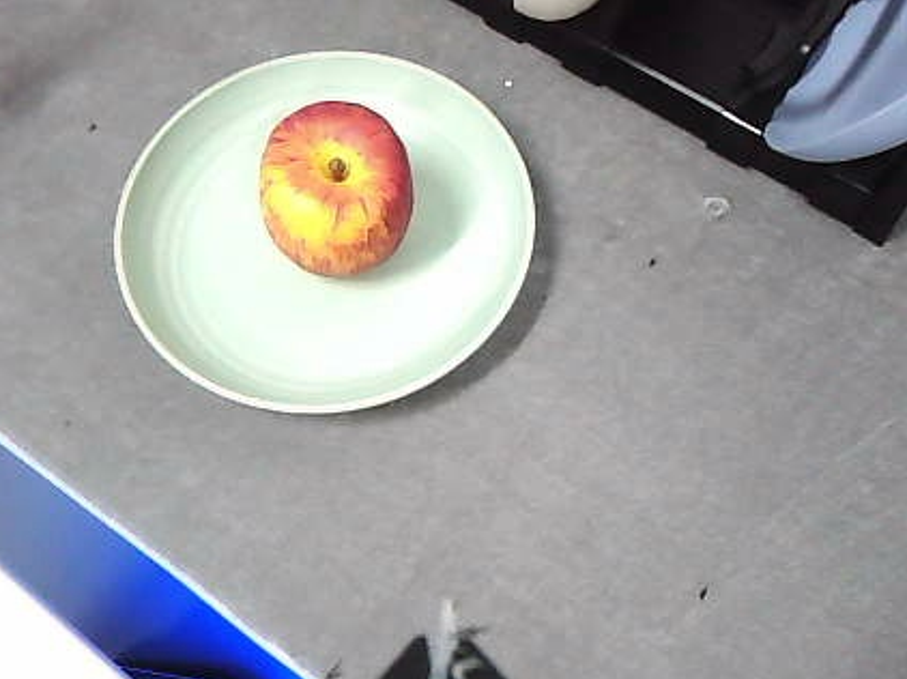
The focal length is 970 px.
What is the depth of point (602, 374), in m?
0.453
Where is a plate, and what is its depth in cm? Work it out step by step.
Location: (428, 286)
Endpoints: (114, 233), (534, 233)
Span in pixels = 534 - 114 = 420 px
Physical span: about 19.8 cm
Depth = focal length * physical span / span in pixels = 970 * 19.8 / 420 = 45.7 cm
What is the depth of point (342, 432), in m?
0.449
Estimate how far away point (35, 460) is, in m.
0.447
